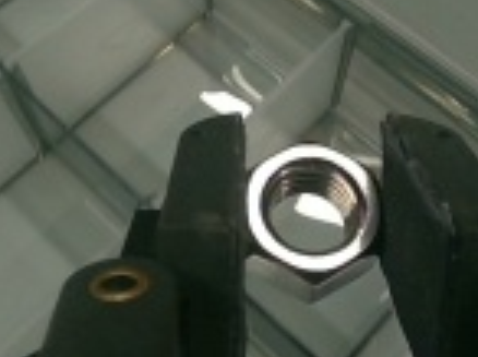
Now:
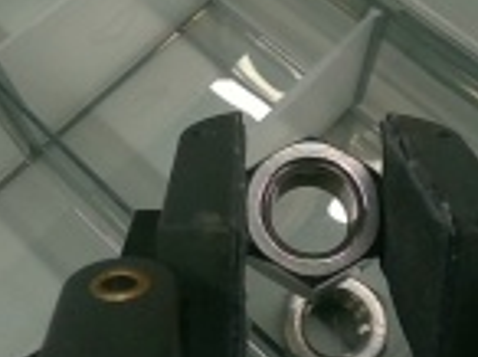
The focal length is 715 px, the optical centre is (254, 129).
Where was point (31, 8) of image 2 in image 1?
[41, 20]
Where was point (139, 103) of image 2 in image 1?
[138, 105]
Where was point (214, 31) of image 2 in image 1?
[207, 41]
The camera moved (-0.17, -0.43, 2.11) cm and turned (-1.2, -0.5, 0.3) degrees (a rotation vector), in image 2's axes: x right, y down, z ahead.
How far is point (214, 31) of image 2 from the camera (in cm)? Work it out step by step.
Same point in image 1: (207, 41)
Lens distortion: small
With the camera's turn undone = (207, 41) rotated by (1.2, 0.5, -0.3) degrees = (213, 26)
Disparity in y = 26 - 31 = -5 px, too small to triangulate
Depth by eye ≈ 18.8 cm
